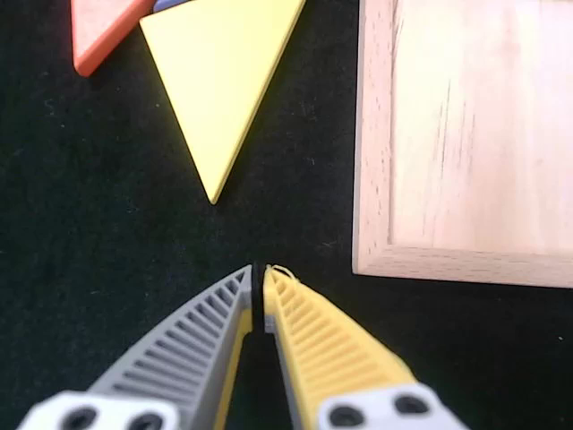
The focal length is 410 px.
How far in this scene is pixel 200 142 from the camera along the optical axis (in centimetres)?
13.8

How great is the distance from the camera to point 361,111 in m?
0.143

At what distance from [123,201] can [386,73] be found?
10.2 centimetres

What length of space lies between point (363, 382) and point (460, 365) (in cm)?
7.3

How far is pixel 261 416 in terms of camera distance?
0.131 m

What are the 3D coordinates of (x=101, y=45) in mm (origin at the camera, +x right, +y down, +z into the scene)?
(-60, -57, 141)

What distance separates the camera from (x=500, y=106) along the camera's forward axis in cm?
14.6

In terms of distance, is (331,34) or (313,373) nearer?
(313,373)

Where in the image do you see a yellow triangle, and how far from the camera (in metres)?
(225, 75), 0.142 metres

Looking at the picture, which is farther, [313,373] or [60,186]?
[60,186]

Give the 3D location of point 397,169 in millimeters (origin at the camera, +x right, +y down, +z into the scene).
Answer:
(42, -14, 142)

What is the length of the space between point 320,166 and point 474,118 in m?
0.057

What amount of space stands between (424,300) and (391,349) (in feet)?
0.066

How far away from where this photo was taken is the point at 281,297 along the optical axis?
4.40 inches

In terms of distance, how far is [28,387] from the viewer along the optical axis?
0.131 meters

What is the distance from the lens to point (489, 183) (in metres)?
0.142

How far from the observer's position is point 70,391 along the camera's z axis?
13.2 cm
